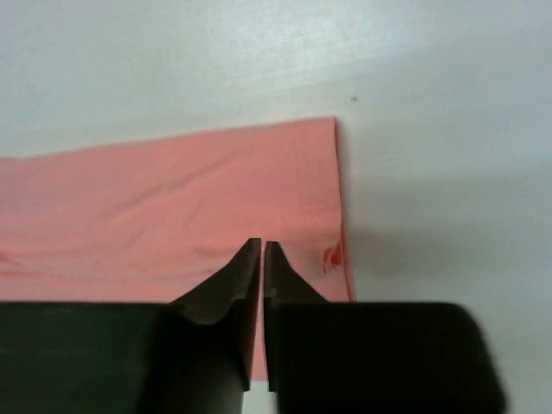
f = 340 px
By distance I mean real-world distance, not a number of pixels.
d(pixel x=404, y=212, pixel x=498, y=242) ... 0.061 m.
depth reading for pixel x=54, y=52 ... 0.261 m.
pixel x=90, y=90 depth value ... 0.261 m.
